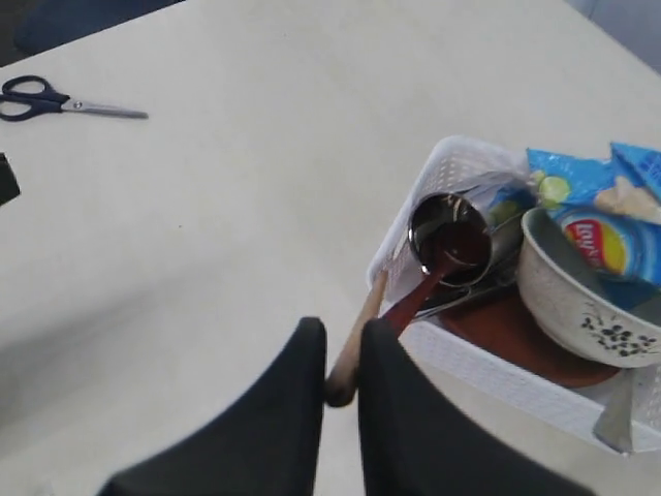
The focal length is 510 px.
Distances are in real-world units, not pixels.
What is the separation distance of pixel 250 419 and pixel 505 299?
307mm

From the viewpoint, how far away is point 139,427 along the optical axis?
1.225 ft

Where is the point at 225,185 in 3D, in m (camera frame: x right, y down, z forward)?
(-0.098, -0.040, 0.482)

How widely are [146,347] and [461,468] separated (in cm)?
38.5

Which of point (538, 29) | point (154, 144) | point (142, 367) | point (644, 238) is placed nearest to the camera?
point (644, 238)

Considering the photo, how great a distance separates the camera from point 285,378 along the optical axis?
87 mm

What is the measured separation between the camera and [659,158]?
0.254 metres

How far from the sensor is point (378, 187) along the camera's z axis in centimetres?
47.1

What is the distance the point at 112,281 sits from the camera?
17.16 inches

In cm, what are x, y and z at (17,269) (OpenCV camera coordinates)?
(-27.2, 3.6, 44.7)

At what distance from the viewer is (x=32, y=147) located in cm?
51.9

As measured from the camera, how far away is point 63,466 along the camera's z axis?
36.2 centimetres

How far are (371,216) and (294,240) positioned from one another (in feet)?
0.235

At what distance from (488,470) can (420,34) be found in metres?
0.574

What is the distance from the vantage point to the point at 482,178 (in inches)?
14.46

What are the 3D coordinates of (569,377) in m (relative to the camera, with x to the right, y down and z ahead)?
(0.150, 0.094, 0.320)

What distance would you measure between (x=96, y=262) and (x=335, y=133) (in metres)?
0.250

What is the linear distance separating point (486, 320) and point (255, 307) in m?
0.182

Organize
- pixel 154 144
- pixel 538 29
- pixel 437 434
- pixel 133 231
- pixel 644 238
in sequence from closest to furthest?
1. pixel 437 434
2. pixel 644 238
3. pixel 133 231
4. pixel 154 144
5. pixel 538 29

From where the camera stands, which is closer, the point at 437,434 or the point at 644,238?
the point at 437,434

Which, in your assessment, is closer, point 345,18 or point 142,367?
point 142,367

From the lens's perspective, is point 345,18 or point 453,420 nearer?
point 453,420

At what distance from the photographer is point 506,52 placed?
552mm
